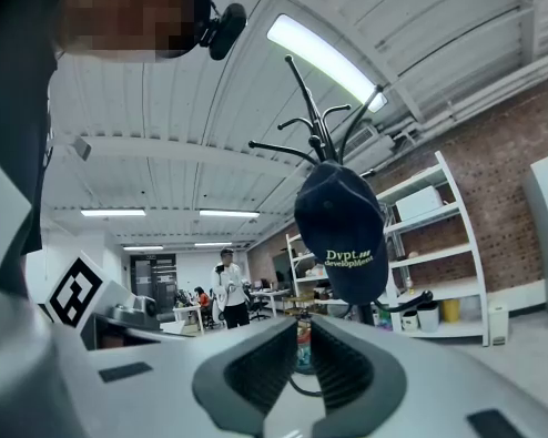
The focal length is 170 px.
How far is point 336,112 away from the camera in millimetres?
1801

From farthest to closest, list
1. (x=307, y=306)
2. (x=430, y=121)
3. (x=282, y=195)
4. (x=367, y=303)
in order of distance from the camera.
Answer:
(x=282, y=195) → (x=307, y=306) → (x=430, y=121) → (x=367, y=303)

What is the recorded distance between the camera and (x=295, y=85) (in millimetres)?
1488

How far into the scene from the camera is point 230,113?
1749 millimetres

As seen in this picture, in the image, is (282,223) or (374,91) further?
(282,223)

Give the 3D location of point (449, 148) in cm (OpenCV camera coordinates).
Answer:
(224.1, -102.4, 141.7)

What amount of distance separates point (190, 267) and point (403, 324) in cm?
571.0

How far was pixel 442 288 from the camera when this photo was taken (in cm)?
118.7

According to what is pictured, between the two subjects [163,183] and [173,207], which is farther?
[173,207]

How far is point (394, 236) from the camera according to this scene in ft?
6.630

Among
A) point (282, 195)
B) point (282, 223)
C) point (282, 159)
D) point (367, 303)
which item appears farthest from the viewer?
point (282, 223)

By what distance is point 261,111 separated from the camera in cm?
176.7

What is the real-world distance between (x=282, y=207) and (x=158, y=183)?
9.576 ft

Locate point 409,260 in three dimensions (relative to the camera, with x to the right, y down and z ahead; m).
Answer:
(1.438, 0.422, 1.397)

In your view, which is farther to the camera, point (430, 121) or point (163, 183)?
point (163, 183)

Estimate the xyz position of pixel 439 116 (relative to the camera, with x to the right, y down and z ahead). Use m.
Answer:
(1.868, -1.288, 1.250)

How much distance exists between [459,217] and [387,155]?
4.431 feet

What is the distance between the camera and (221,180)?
2.960m

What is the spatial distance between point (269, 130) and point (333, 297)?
268.7cm

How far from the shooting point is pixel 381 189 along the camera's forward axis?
7.700 feet

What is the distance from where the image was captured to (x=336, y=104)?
169.3 centimetres

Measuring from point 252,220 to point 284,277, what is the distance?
5.552ft

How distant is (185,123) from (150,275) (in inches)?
195.58
